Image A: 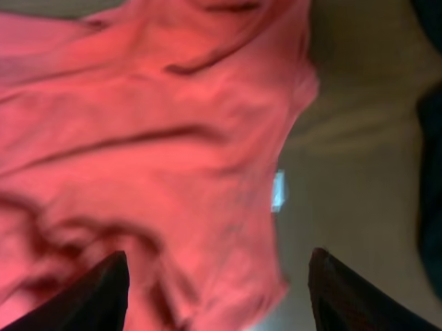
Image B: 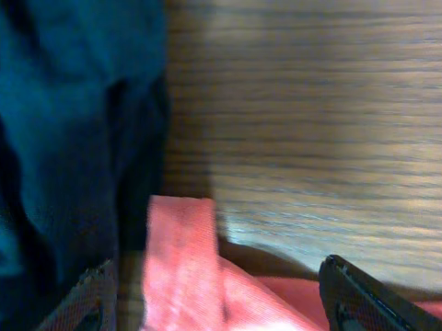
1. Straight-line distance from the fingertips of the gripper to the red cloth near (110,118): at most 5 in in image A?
No.
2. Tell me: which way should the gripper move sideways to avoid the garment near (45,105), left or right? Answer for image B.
Right.
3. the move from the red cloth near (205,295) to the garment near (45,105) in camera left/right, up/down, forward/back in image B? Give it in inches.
Left: 2.6 in; up: 3.2 in; back: 0.2 in.
